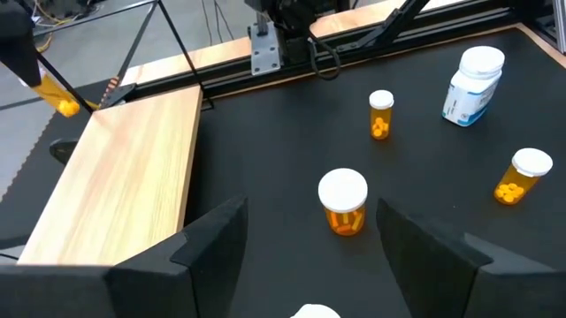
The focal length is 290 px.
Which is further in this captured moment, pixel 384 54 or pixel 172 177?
pixel 384 54

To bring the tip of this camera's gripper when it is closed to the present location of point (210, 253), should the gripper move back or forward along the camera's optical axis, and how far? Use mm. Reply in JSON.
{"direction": "back", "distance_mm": 41}

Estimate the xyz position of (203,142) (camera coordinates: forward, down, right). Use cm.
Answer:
(43.8, -3.0, -12.5)

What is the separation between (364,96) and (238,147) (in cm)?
20.0

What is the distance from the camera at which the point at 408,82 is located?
0.419 m

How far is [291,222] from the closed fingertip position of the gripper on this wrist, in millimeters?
224

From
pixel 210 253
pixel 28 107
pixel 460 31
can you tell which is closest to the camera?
pixel 210 253

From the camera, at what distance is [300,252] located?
305 mm

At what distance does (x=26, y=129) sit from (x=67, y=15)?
1985 mm

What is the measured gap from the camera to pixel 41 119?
2252mm

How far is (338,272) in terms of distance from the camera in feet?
0.932

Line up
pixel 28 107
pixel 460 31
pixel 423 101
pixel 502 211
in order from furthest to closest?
1. pixel 28 107
2. pixel 460 31
3. pixel 423 101
4. pixel 502 211

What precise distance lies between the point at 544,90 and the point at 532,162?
0.611 feet

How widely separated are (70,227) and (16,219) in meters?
1.843

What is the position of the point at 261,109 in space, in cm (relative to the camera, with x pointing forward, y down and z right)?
(45.6, -8.4, -3.8)

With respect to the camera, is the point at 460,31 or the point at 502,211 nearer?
the point at 502,211

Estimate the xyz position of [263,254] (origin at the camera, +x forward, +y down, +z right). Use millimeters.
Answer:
(311, 101, -23)

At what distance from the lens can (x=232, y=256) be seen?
8.5 cm

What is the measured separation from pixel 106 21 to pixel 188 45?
1.512m

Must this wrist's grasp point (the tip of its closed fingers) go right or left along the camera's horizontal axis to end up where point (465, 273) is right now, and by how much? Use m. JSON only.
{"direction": "right", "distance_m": 0.029}

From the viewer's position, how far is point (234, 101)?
0.483 m

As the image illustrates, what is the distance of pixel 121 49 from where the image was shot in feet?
8.855

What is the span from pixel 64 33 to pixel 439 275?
4.371 m

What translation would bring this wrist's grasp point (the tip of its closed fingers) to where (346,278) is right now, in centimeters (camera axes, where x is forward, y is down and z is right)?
(17.0, 9.5, 4.9)

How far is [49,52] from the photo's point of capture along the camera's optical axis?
3.030 metres

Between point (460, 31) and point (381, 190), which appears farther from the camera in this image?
point (460, 31)

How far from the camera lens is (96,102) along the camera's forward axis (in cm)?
219.5
